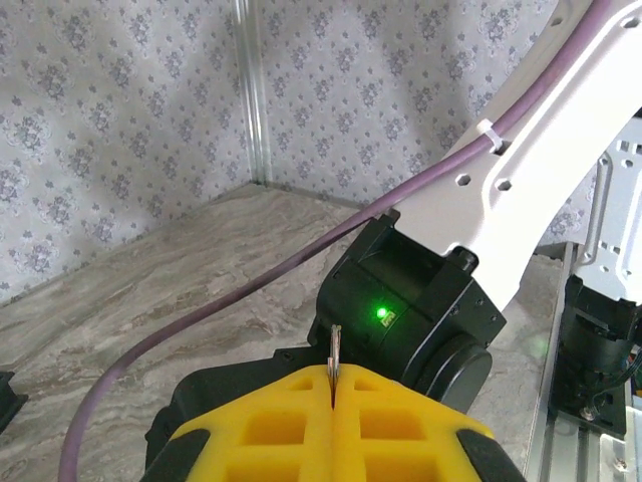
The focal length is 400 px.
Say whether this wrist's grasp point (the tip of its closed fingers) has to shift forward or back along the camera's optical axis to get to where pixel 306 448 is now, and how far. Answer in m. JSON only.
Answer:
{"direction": "back", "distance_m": 0.033}

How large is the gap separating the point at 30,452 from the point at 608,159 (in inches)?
23.48

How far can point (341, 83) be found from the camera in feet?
2.753

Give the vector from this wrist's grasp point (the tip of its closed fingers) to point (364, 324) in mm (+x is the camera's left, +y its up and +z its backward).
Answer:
(-16, -3, -87)

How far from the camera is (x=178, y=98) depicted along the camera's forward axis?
2.624 ft

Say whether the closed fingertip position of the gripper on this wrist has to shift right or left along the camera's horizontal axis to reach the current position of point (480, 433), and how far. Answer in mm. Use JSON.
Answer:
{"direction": "right", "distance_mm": 23}

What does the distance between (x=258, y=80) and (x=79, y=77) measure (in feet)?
1.323

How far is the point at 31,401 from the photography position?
44.7cm

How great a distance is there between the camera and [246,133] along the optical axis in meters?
0.989

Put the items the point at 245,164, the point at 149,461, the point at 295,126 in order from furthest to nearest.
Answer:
the point at 245,164, the point at 295,126, the point at 149,461

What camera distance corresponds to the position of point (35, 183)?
0.616 metres

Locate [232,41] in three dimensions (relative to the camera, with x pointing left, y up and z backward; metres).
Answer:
(0.211, 0.450, -0.880)

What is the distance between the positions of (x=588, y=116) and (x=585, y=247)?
9.46 inches

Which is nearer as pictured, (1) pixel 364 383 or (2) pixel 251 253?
(1) pixel 364 383

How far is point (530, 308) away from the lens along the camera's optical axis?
1.867 feet

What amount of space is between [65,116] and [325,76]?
50.0cm

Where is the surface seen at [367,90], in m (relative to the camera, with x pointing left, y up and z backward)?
(-0.087, 0.313, -0.816)

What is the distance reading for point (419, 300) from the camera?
0.560 feet

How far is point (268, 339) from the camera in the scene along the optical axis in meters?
0.525

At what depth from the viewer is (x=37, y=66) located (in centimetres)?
58.4

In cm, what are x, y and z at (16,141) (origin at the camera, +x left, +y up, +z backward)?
(46.3, 15.0, -58.2)

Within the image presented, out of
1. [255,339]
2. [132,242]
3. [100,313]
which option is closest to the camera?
[255,339]

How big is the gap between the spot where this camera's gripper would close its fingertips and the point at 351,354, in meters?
0.098

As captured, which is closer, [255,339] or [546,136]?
[546,136]

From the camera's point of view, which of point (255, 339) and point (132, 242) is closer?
point (255, 339)

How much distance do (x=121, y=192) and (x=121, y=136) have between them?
0.104 metres

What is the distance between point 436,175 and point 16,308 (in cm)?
66.9
